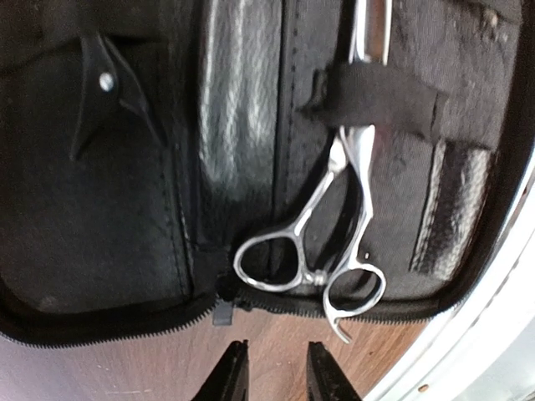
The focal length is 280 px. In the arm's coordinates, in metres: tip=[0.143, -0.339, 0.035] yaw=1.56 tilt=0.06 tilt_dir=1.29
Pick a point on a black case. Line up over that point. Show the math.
Black case: pixel (121, 234)
Spot straight below the gripper: (275, 318)
Gap right in the image ≈ -0.053 m
Gap up in the image ≈ 0.042 m
Image right, in the arm's axes = (cos(yaw), sin(yaw)) = (cos(1.56), sin(1.56)) = (0.011, 1.000)
Image up, in the arm's axes = (-sin(yaw), cos(yaw)) = (-1.000, 0.011)
Move = gap right * image right + gap up * image up = -0.053 * (0.011, 1.000) + 0.042 * (-1.000, 0.011) = (-0.043, -0.053) m
Goal = tip + move = (0.143, -0.339) + (-0.043, -0.053) = (0.100, -0.392) m
Distance to move = sqrt((-0.043)^2 + (-0.053)^2) = 0.068 m
Already lined up (within 0.02 m)? 0.068 >= 0.02, so no
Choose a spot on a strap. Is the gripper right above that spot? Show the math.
Strap: pixel (366, 93)
Spot straight below the gripper: (275, 318)
Gap right in the image ≈ 0.025 m
Gap up in the image ≈ 0.086 m
Image right, in the arm's axes = (cos(yaw), sin(yaw)) = (cos(1.56), sin(1.56)) = (0.011, 1.000)
Image up, in the arm's axes = (-sin(yaw), cos(yaw)) = (-1.000, 0.011)
Move = gap right * image right + gap up * image up = 0.025 * (0.011, 1.000) + 0.086 * (-1.000, 0.011) = (-0.086, 0.026) m
Goal = tip + move = (0.143, -0.339) + (-0.086, 0.026) = (0.057, -0.313) m
Distance to move = sqrt((-0.086)^2 + 0.026^2) = 0.090 m
Lined up (within 0.02 m)? 0.090 >= 0.02, so no
